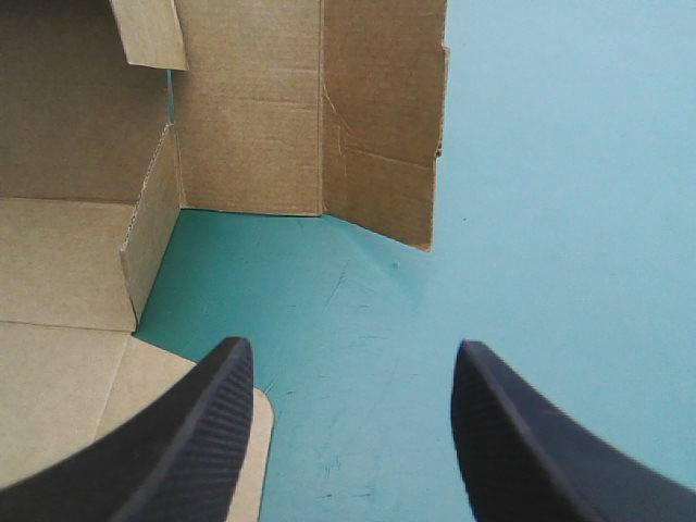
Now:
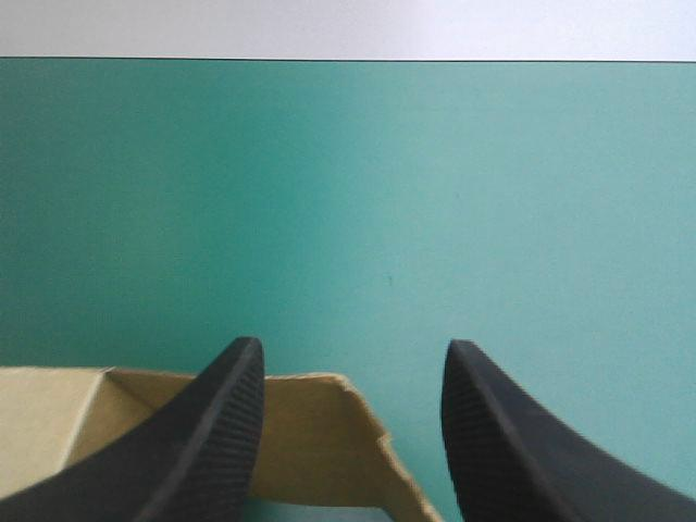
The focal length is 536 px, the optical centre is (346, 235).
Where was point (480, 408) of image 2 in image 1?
on the gripper
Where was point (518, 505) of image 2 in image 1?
on the gripper
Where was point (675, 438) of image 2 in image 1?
[646, 210]
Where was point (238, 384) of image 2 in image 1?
on the gripper
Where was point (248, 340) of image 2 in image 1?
on the gripper
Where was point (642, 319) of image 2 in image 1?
[615, 130]
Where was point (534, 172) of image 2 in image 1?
[522, 34]
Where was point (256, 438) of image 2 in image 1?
on the gripper
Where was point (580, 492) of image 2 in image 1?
on the gripper
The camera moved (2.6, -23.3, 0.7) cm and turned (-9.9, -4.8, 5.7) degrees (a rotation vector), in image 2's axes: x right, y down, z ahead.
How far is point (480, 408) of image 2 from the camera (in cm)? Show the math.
In image 1: it moves with the camera, so can't triangulate
Estimated depth ≈ 9.3 cm
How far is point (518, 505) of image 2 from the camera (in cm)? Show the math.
In image 1: it moves with the camera, so can't triangulate
Estimated depth ≈ 7.5 cm
